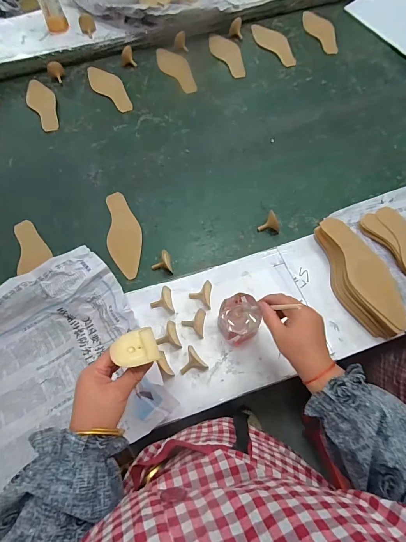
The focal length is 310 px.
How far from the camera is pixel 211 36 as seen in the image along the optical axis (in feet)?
3.371

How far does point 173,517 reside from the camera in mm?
245

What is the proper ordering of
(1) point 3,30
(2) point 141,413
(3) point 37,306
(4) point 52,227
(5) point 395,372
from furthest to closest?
(1) point 3,30, (4) point 52,227, (5) point 395,372, (3) point 37,306, (2) point 141,413

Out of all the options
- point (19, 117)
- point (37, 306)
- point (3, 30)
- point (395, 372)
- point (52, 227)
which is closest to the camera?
point (37, 306)

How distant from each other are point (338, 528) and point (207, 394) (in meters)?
0.323

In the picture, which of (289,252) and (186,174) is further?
(186,174)

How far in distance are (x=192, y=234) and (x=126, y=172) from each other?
0.259 metres

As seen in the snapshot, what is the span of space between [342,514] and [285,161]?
0.751 metres

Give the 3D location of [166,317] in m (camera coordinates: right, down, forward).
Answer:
(-0.070, 0.089, 0.592)

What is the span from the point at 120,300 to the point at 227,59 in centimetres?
87.7

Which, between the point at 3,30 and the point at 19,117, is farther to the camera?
the point at 3,30

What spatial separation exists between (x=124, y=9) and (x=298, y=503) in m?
1.240

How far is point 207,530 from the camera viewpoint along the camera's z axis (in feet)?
0.767

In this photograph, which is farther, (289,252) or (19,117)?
(19,117)

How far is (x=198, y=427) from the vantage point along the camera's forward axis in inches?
18.75

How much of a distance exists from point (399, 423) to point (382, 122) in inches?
32.80

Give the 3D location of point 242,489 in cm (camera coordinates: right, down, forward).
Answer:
(3.4, 18.7, 26.3)

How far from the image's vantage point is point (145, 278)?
0.681 m

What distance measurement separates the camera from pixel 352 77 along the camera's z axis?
0.939 meters

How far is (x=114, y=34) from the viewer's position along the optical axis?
0.994 m

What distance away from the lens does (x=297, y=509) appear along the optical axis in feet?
0.783

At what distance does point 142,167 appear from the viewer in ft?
2.668

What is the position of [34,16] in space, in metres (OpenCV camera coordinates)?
(-0.583, -0.879, 1.065)
